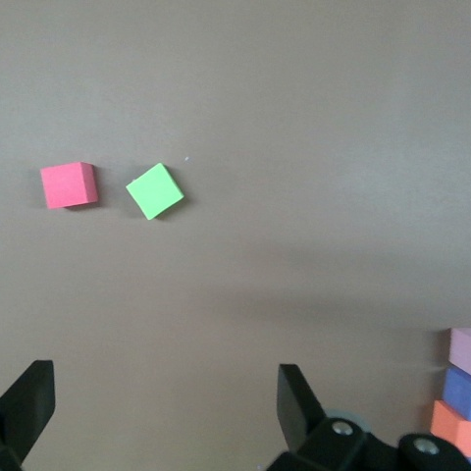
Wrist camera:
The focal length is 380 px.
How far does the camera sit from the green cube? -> 0.554m
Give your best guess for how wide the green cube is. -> 0.062m
